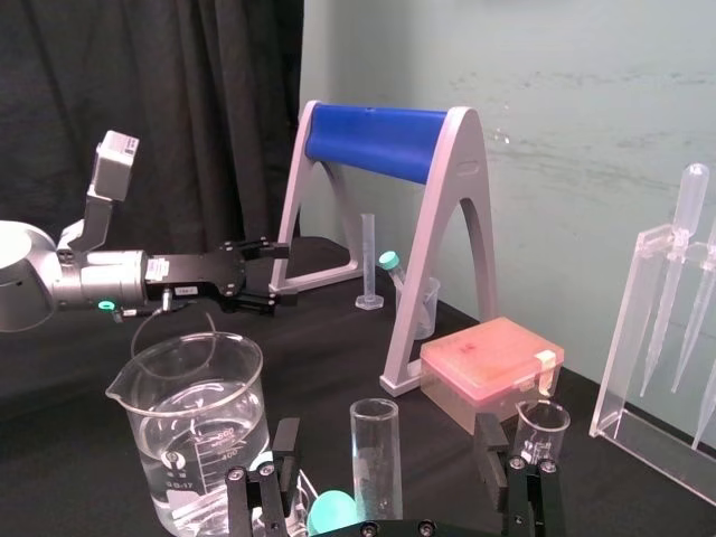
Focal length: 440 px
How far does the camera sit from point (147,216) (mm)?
about 1220 millimeters
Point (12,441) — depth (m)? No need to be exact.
about 0.40 meters
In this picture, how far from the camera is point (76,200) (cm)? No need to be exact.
about 114 centimeters
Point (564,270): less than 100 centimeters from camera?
yes
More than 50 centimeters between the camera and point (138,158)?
yes
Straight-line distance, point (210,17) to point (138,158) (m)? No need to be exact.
about 0.43 meters
